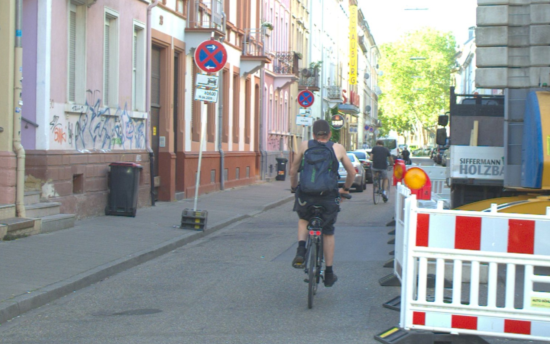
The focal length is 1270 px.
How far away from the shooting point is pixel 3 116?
18981 millimetres

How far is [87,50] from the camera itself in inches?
914

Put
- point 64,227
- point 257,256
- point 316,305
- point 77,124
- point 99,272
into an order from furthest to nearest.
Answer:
point 77,124 > point 64,227 > point 257,256 > point 99,272 > point 316,305

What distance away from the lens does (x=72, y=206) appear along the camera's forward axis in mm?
21558

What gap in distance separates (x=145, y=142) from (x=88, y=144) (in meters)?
4.72

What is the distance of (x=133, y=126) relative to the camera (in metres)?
26.5

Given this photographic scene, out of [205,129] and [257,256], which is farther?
[205,129]

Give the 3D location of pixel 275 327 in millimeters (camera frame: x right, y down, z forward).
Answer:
(7, 1324, 10930)

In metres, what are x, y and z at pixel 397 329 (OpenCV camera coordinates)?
(1.04, 1.32, 10.82)

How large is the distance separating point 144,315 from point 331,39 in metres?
68.0

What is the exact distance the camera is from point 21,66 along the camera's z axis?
18979 mm

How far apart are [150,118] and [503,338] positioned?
19225 millimetres

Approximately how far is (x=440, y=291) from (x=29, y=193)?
769cm

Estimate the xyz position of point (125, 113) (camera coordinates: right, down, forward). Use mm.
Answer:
(-3014, -1161, 25528)

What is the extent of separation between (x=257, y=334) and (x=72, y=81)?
1209 centimetres

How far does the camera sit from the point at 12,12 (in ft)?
62.0

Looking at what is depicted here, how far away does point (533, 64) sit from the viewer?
1808 cm

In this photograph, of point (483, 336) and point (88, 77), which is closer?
point (483, 336)

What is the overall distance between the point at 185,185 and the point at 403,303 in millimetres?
20751

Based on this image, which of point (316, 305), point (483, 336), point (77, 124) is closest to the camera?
point (483, 336)

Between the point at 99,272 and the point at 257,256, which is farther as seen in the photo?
the point at 257,256

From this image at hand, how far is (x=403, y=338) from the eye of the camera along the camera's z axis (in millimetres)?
9740

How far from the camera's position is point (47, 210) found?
19.9 m
